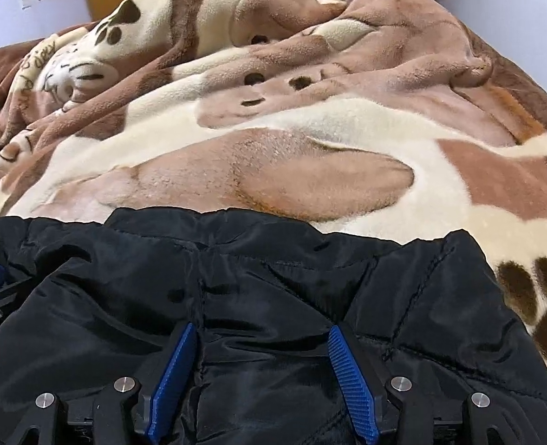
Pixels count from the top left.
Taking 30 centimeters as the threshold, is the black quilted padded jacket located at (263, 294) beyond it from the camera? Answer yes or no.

no

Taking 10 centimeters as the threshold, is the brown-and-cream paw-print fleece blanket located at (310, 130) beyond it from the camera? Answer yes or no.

yes

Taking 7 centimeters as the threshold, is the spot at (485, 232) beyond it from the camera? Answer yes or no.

yes

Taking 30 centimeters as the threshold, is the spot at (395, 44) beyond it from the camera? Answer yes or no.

yes

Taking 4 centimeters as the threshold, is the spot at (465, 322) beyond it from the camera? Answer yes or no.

yes

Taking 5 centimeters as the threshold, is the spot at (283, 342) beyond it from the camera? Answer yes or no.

yes

